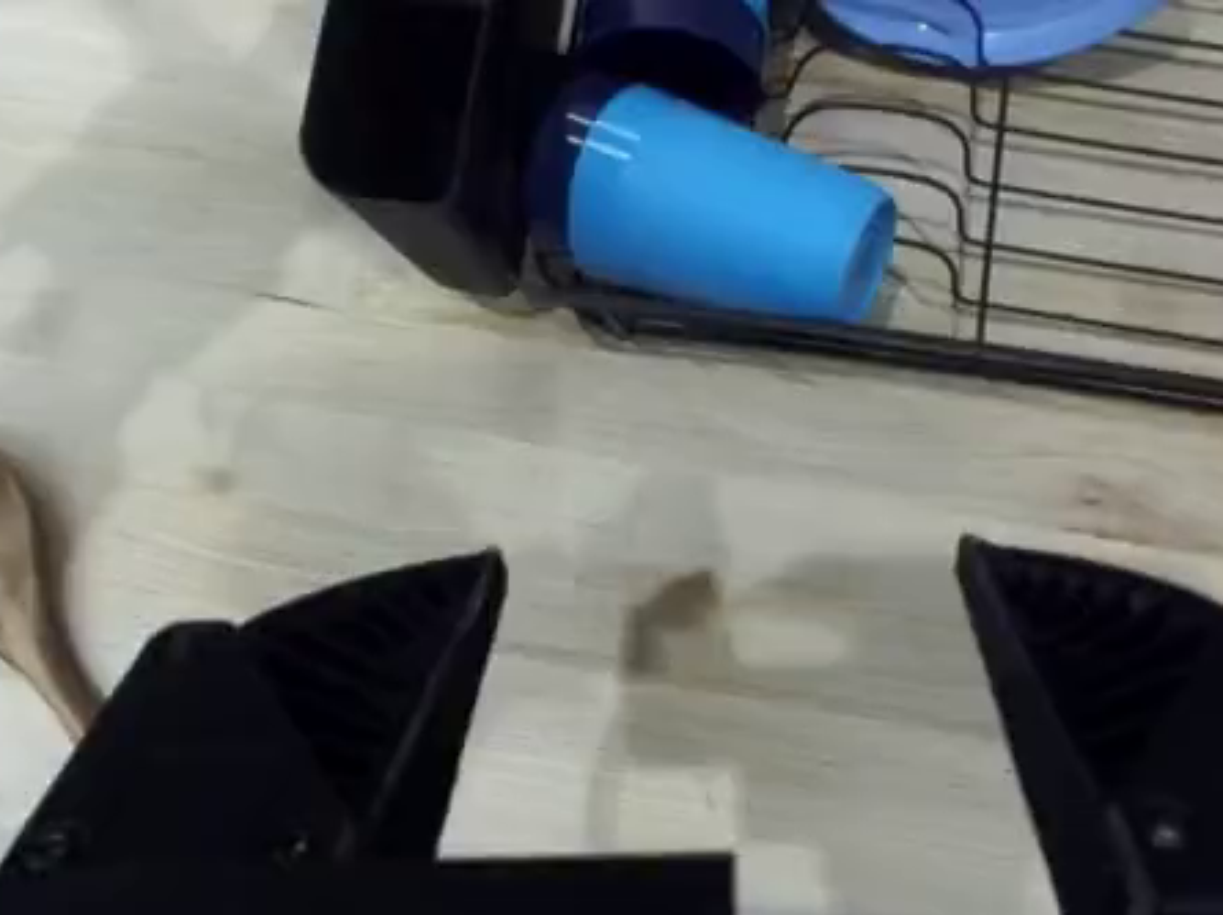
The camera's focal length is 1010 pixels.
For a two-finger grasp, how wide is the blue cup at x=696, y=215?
About 0.062 m
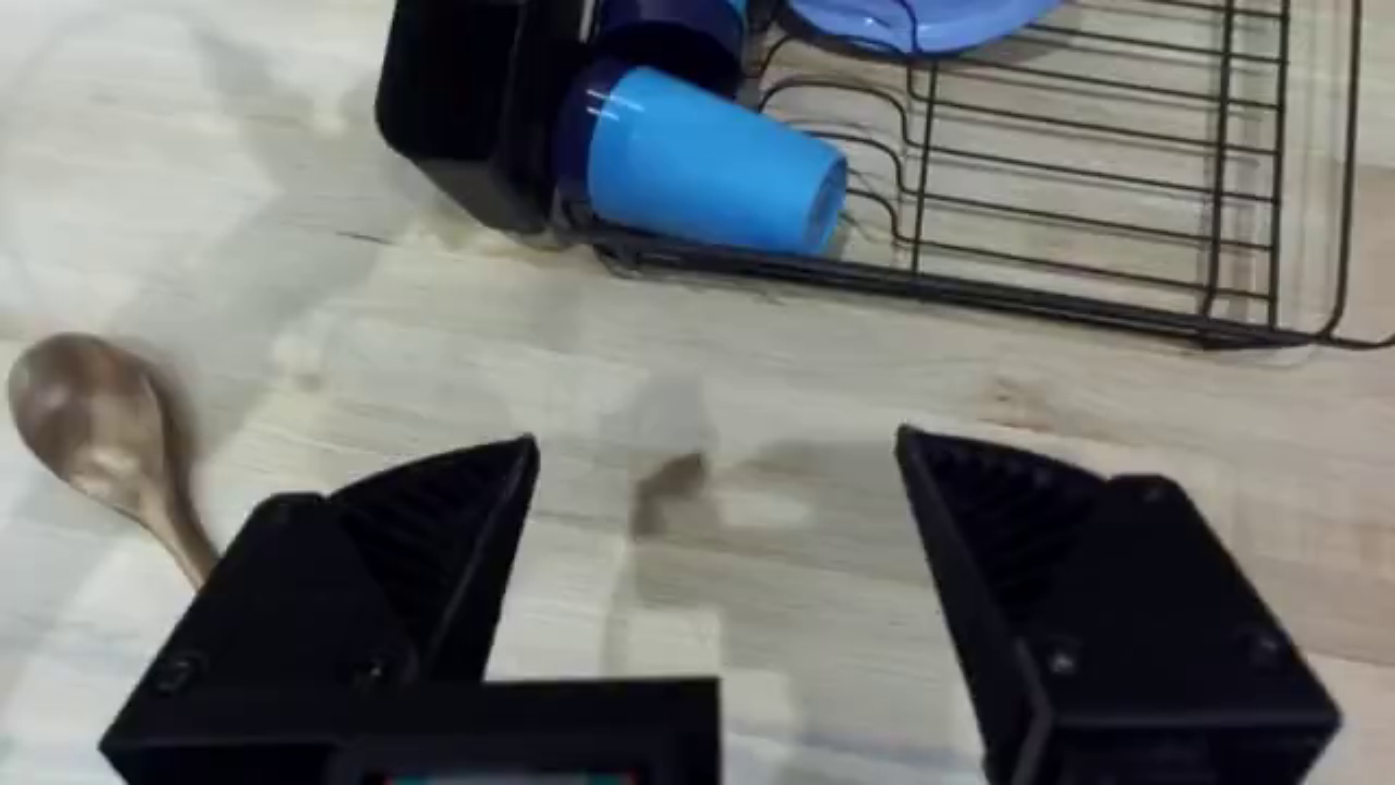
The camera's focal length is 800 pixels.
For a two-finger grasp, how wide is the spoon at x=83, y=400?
About 0.056 m
